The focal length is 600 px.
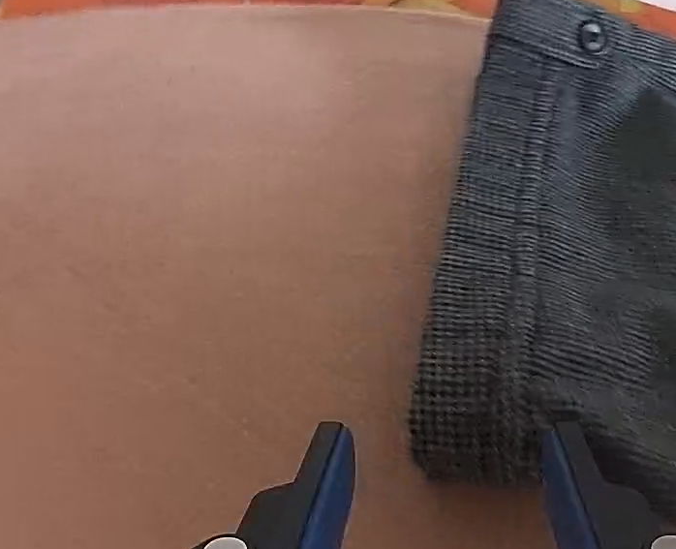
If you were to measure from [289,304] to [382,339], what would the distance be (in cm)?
2.8

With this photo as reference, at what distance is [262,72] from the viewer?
0.233 m

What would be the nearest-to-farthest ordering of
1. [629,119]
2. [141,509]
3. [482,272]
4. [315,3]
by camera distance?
[141,509], [482,272], [629,119], [315,3]

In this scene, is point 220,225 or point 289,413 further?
point 220,225

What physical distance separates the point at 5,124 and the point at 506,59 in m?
0.197

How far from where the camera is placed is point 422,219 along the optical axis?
0.631 feet

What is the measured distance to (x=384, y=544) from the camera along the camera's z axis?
0.131 meters

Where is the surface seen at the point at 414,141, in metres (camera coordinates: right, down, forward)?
(0.028, -0.049, 0.215)

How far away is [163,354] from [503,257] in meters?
0.097

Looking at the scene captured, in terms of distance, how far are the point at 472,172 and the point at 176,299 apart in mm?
99

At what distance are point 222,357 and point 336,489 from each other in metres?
0.069

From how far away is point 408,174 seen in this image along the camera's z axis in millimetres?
204

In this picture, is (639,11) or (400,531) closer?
(400,531)

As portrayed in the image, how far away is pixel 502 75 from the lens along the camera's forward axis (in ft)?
0.668

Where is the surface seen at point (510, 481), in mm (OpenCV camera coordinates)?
(41, 51, 134)

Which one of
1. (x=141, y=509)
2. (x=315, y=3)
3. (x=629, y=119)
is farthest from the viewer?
(x=315, y=3)

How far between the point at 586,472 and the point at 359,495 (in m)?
0.065

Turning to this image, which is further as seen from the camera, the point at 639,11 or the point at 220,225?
the point at 639,11

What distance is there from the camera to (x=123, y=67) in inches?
9.09

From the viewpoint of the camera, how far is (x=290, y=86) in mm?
229

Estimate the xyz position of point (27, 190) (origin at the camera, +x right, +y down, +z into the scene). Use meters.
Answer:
(-0.109, -0.029, 0.186)

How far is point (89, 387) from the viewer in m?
0.147

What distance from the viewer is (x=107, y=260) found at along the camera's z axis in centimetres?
17.2
